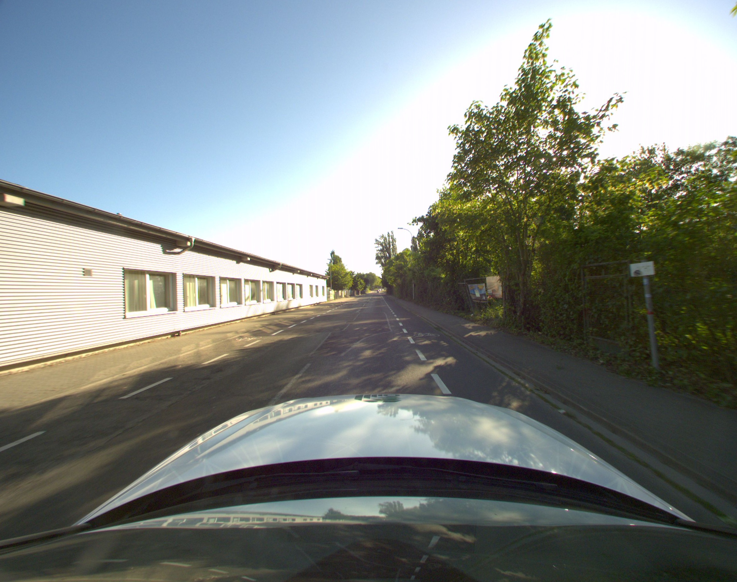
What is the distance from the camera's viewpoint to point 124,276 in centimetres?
830

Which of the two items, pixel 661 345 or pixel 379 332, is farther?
pixel 379 332

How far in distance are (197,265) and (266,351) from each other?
21.8ft

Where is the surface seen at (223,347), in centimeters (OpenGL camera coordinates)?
(-476, -181, -876)

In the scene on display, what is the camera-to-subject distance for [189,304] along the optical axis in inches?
463

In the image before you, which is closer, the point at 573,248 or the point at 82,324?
the point at 573,248

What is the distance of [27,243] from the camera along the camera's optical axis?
5.99 meters

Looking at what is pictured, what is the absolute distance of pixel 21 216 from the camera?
5.88 meters

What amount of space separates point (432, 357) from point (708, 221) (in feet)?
16.1

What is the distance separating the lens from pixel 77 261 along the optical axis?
701 centimetres

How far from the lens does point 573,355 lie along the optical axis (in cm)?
584

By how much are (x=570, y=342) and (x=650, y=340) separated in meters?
1.85

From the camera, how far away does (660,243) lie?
4734 millimetres

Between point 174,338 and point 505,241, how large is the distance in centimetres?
1274

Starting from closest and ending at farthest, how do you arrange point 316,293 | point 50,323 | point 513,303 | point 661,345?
point 661,345 < point 50,323 < point 513,303 < point 316,293

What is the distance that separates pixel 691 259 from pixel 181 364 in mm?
9623

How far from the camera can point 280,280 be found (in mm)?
21388

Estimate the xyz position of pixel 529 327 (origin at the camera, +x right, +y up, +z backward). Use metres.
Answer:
(4.75, -1.14, -8.41)

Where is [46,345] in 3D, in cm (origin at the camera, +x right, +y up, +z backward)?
(-743, -126, -627)

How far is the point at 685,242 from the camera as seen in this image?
13.8 feet

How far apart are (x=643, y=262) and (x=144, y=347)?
12.8 m

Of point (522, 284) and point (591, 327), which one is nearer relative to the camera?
point (591, 327)

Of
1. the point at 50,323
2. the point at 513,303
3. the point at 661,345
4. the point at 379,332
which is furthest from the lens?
the point at 379,332
